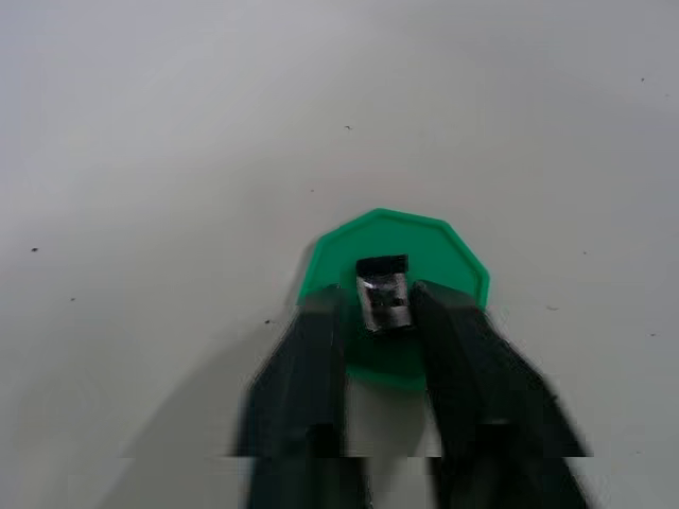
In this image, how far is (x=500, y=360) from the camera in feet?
0.222

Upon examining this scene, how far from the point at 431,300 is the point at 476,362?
0.022 metres

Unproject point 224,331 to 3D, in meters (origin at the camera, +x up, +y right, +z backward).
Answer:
(-0.021, -0.032, -0.117)

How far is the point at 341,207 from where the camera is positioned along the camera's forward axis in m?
0.132

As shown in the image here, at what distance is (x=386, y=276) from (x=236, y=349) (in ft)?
0.150

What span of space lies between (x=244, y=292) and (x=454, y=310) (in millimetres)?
67

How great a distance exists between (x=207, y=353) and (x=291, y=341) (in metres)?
0.051

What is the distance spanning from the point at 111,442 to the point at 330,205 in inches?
3.49

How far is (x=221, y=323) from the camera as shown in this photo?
0.389 feet

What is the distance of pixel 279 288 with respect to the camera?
0.121m

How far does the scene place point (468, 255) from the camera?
4.44 inches

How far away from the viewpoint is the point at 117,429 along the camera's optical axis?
10.6 centimetres

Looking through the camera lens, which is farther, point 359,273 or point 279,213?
point 279,213

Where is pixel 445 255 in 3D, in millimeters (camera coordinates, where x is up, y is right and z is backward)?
(0, 29, -115)

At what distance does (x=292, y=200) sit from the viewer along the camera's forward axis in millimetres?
136

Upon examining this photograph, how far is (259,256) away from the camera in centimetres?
12.7

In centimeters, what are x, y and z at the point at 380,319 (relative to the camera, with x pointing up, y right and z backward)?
(-1.5, 1.0, -9.8)

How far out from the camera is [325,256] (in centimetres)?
11.7

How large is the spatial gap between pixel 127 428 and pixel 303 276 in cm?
6.0
